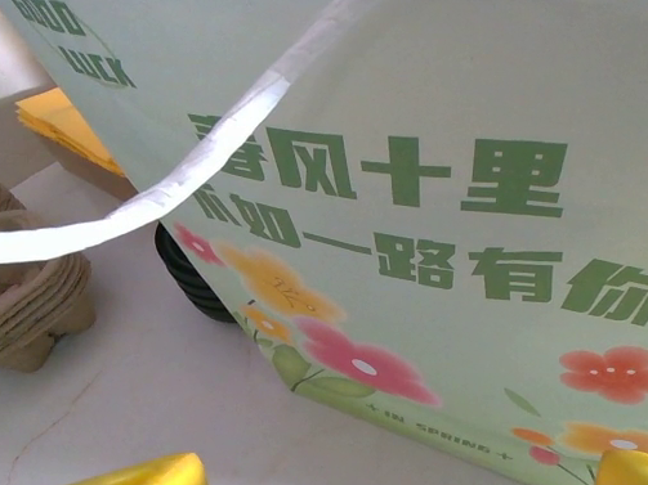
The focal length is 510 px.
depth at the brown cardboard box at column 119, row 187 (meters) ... 0.43
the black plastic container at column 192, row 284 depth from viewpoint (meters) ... 0.32
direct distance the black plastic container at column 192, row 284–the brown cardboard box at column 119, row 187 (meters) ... 0.17
